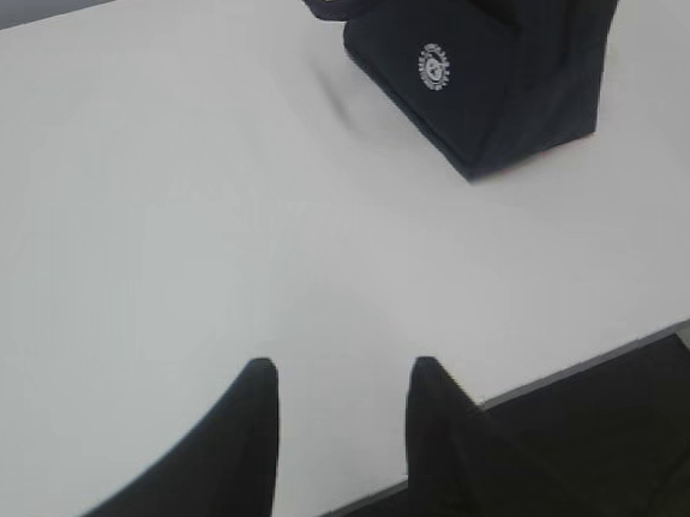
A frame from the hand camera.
which is nearer, the round white logo at (436,67) or the spot at pixel (336,125)
Reply in plain English. The round white logo at (436,67).
which is nearer, the spot at pixel (499,208) or the spot at pixel (150,412)
Reply in plain English. The spot at pixel (150,412).
which is nearer, the spot at pixel (615,59) or the spot at pixel (191,199)
Reply in plain English. The spot at pixel (191,199).
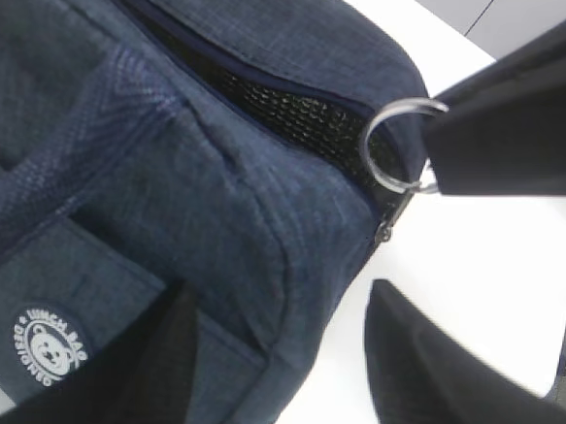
which is nearer, the round white logo at (52,343) or the spot at pixel (109,94)
Reply in plain English. The spot at pixel (109,94).
which is nearer, the spot at pixel (459,282) or the spot at pixel (297,253)
Reply in plain English. The spot at pixel (297,253).
which is nearer, the spot at pixel (136,162) or the spot at pixel (396,244)
Reply in plain English. The spot at pixel (136,162).
